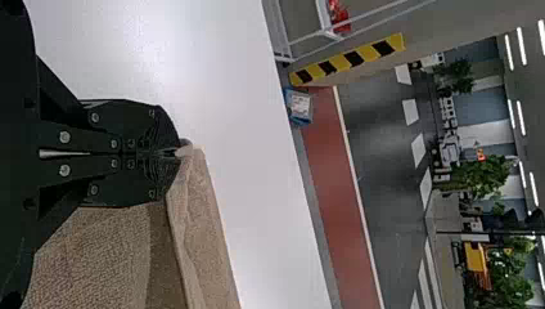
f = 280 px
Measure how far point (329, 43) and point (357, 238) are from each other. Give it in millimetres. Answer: Somewhere around 1972 millimetres.
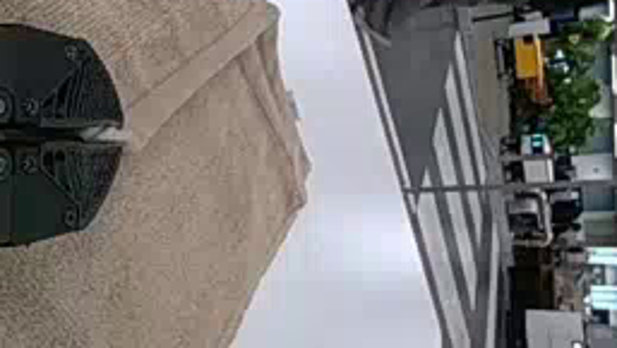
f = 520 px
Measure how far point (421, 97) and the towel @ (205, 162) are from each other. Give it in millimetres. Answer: Somewhere around 4295 millimetres.
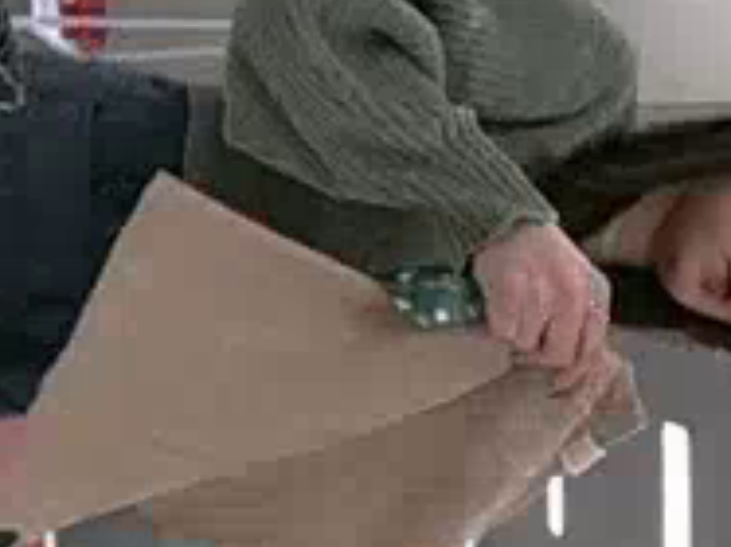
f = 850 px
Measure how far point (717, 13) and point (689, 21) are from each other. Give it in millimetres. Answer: Somewhere around 71 millimetres.
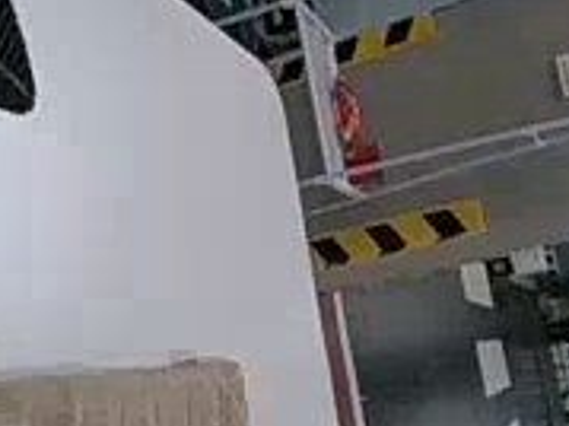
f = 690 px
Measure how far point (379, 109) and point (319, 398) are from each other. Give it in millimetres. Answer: Somewhere around 1748 millimetres.
